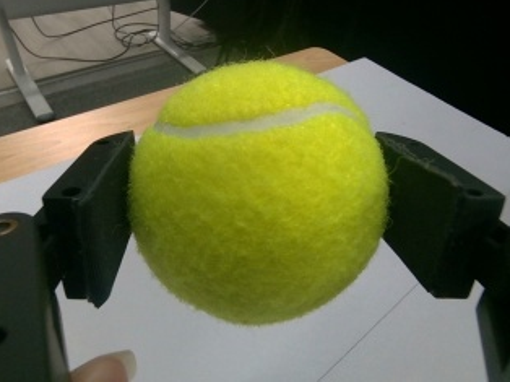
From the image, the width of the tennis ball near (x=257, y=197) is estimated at 6.6 centimetres.
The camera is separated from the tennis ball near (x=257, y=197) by 7.5 centimetres.
